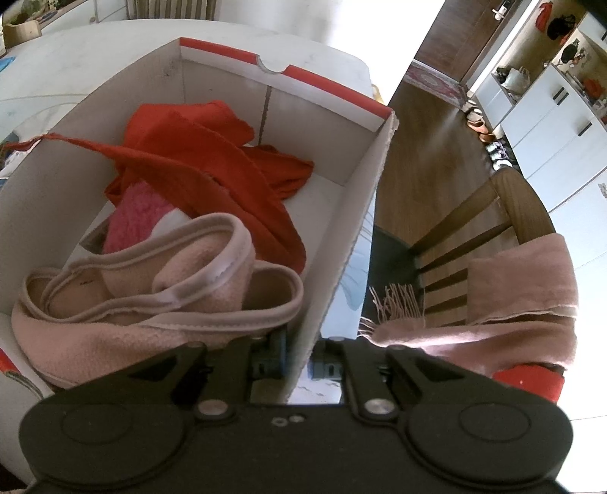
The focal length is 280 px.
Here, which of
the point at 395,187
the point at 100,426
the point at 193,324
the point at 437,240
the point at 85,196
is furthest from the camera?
the point at 395,187

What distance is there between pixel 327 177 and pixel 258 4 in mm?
1059

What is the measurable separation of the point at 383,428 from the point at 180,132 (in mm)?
178

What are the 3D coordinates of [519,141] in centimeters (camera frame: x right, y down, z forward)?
(159.7, -75.9, 156.6)

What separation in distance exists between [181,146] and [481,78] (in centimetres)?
294.5

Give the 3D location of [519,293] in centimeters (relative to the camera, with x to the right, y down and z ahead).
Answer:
(30.8, 7.2, 31.7)

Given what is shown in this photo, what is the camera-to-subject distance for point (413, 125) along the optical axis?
163.8cm

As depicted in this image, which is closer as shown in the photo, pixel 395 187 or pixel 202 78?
pixel 202 78

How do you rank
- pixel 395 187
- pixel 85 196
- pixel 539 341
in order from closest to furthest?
pixel 85 196 < pixel 539 341 < pixel 395 187

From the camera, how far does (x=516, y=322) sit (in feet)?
0.96

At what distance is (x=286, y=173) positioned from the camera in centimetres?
25.6

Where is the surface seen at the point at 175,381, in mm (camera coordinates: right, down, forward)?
(-32, 34, 59)

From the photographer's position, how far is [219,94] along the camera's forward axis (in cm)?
22.7

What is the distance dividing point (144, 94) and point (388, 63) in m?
1.13

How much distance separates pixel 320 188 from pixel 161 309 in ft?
0.66

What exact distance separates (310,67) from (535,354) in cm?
49.9

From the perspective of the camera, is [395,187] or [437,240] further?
[395,187]

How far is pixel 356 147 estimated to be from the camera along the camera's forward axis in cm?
23.2

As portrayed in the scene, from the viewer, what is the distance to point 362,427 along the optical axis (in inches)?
1.84

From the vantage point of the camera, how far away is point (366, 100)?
191 mm

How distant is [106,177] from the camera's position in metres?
0.21

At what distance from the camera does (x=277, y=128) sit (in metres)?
0.24

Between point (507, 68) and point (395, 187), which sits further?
point (507, 68)
